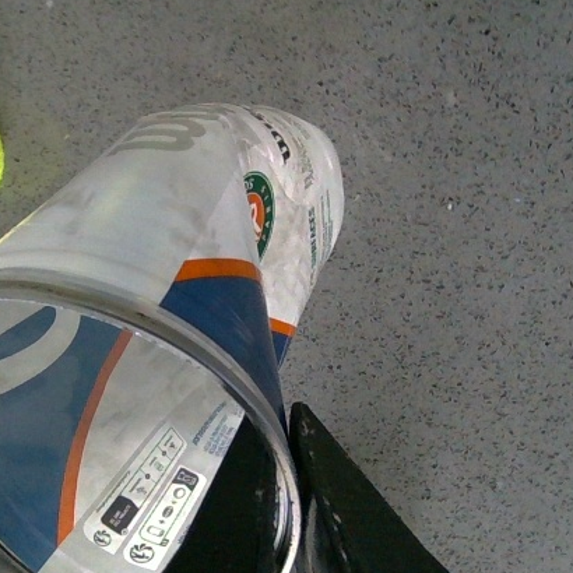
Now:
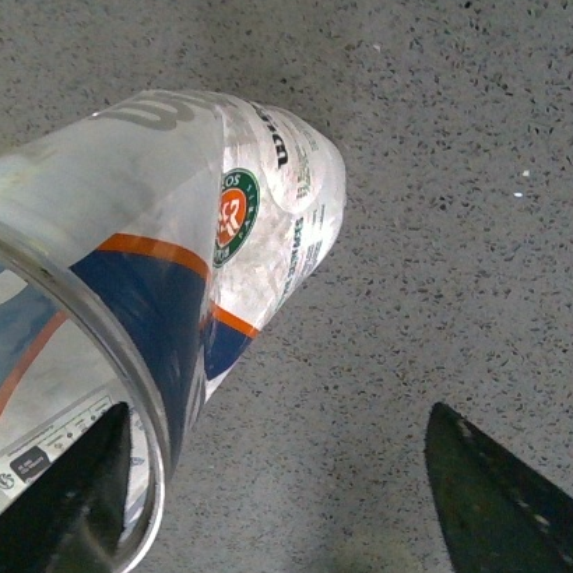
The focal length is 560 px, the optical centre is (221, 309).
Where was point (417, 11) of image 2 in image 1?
[443, 34]
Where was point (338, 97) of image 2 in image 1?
[368, 101]
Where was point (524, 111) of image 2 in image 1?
[527, 127]
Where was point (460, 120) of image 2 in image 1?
[472, 131]
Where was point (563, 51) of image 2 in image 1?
[564, 78]
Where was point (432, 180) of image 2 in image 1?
[443, 182]
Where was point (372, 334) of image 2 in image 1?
[377, 319]
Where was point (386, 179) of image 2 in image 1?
[403, 178]
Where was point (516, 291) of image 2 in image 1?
[509, 286]
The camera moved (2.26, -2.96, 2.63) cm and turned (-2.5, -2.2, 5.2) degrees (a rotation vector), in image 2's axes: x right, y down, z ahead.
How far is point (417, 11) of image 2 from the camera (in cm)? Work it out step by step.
Match in image 1: (443, 34)
Lens distortion: small
Corrected for the turn = (443, 34) rotated by (2.5, 2.2, -5.2) degrees = (446, -23)
Parallax in y = -23 - 11 = -34 px
Pixels from centre = -23 - 309 = -332 px
Depth = (focal length * move down - pixels from centre * move ahead) / parallax = (560 * (-2.96) - (-332) * 2.63) / (-34) = (-1657.6 - (-873.16)) / (-34) = -784.44 / (-34) = 23.1 cm
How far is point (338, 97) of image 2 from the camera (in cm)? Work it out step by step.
Match in image 1: (368, 101)
Lens distortion: small
Corrected for the turn = (368, 101) rotated by (2.5, 2.2, -5.2) degrees = (373, 56)
Parallax in y = 56 - 97 = -41 px
Pixels from centre = 56 - 309 = -253 px
Depth = (focal length * move down - pixels from centre * move ahead) / parallax = (560 * (-2.96) - (-253) * 2.63) / (-41) = (-1657.6 - (-665.39)) / (-41) = -992.21 / (-41) = 24.2 cm
